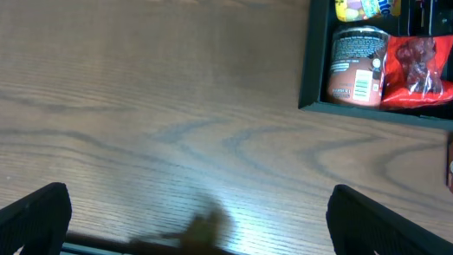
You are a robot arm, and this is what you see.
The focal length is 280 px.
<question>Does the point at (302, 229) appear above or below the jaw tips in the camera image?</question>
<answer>The point at (302, 229) appears below the jaw tips in the camera image.</answer>
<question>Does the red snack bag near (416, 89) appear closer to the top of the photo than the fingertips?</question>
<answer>Yes.</answer>
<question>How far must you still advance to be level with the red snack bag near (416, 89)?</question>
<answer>24.4 centimetres more.</answer>
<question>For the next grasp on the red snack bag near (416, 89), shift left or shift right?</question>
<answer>Confirmed: right.</answer>
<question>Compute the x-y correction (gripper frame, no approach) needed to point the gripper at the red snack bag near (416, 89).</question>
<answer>You'd move 27.2 centimetres to the right and 6.9 centimetres down.</answer>
